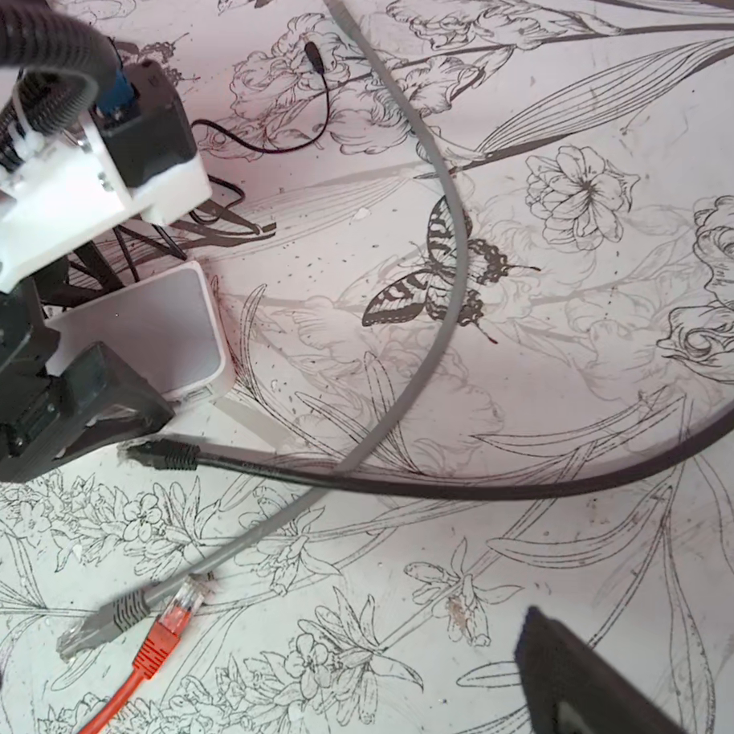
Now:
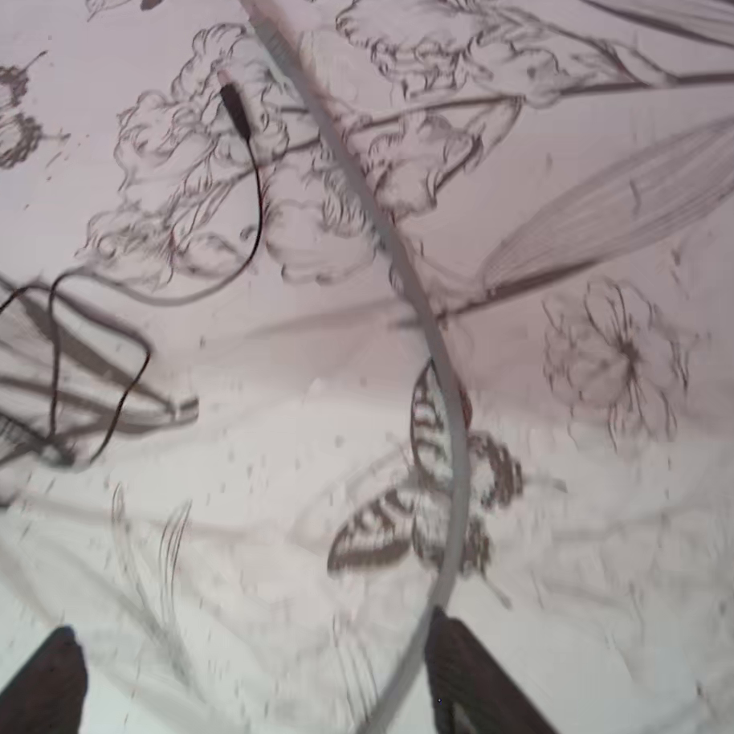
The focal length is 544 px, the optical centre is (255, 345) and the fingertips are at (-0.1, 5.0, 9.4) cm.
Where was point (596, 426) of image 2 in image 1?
[563, 232]
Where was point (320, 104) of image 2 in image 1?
[373, 54]
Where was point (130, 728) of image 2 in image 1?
[210, 424]
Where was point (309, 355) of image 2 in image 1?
[356, 196]
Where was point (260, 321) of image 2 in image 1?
[323, 177]
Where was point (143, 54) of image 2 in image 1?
[254, 31]
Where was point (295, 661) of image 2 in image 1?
[335, 380]
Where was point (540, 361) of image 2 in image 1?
[522, 195]
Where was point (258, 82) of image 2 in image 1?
[331, 43]
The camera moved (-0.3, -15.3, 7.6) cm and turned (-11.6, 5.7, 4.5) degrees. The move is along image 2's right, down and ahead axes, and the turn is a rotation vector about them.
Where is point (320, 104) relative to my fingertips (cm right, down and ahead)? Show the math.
Same point in image 1: (373, 54)
Lens distortion: small, but non-square pixels can throw off triangulation
Depth ≈ 24.3 cm
Right of the camera ≈ 2.9 cm
Down from the camera ≈ -10.1 cm
Offset = (right, down, depth) - fingertips = (2.9, -10.1, 24.3) - (-0.1, 5.0, 9.4) = (3.0, -15.1, 14.9) cm
Between the fingers? no
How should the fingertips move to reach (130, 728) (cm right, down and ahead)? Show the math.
Same point in image 1: (210, 424)
Lens distortion: small
With the camera's turn undone = (210, 424) rotated by (11.6, -5.7, -4.5) degrees = (157, 319)
Shift in y = 319 - 728 = -409 px
Pixels from centre = 319 - 345 = -26 px
Depth = (focal length · move down - pixels from centre · move ahead) / shift = (544 · (-15.3) - (-26) · 7.6) / (-409) = (-8323.2 - (-197.6)) / (-409) = -8125.6 / (-409) = 19.9 cm
Right of the camera ≈ -4.6 cm
Down from the camera ≈ 13.2 cm
Offset = (right, down, depth) - fingertips = (-4.6, 13.2, 19.9) - (-0.1, 5.0, 9.4) = (-4.5, 8.2, 10.5) cm
Between the fingers? no
